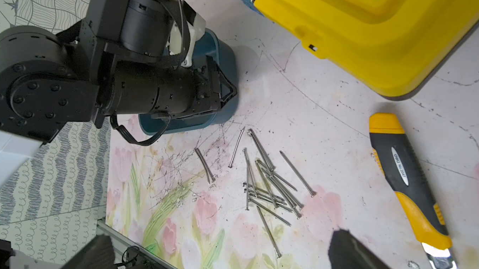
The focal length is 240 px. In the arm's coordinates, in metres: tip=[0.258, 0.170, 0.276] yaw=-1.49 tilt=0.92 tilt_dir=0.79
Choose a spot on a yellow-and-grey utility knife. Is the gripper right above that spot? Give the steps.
Yellow-and-grey utility knife: pixel (393, 151)
Spot straight below the gripper: (362, 187)
Error right in the picture ≈ 0.037 m
Error up in the picture ≈ 0.040 m
Picture right, in the arm's axes = (cos(yaw), sin(yaw)) = (cos(-1.49), sin(-1.49)) = (0.081, -0.997)
Picture up, in the arm's axes = (-sin(yaw), cos(yaw)) = (0.997, 0.081)
Move = error right × picture right + error up × picture up = 0.037 × (0.081, -0.997) + 0.040 × (0.997, 0.081) = (0.043, -0.034) m
Target = tip + move = (0.258, 0.170) + (0.043, -0.034) = (0.301, 0.136) m
Distance to move = √(0.043² + (-0.034)²) = 0.055 m
Lined up (within 0.02 m)? 0.055 ≥ 0.02, so no
